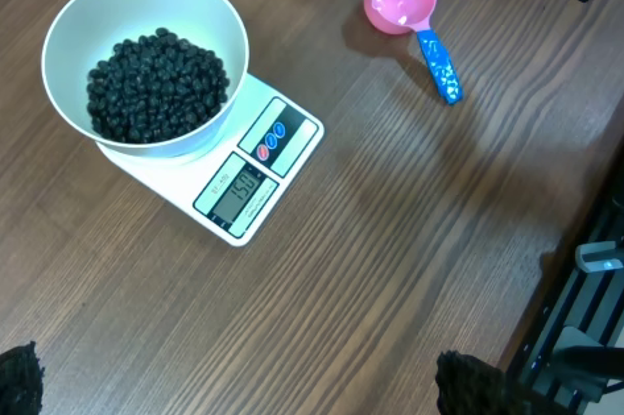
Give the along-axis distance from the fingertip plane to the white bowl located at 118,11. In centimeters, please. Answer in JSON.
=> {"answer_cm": 36.1}
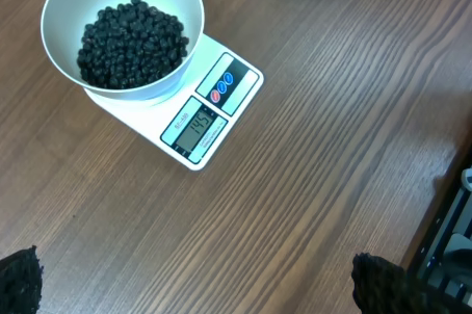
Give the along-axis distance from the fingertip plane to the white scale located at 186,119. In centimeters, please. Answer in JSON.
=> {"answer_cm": 30.9}
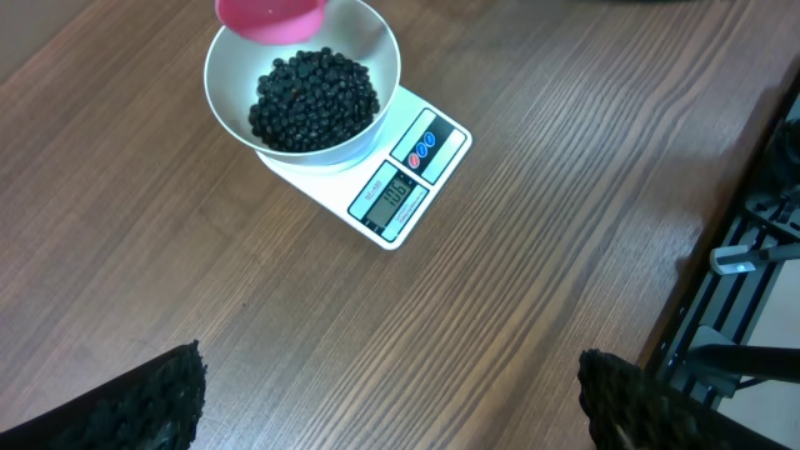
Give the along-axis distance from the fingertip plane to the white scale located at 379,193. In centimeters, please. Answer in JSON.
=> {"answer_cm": 30.5}
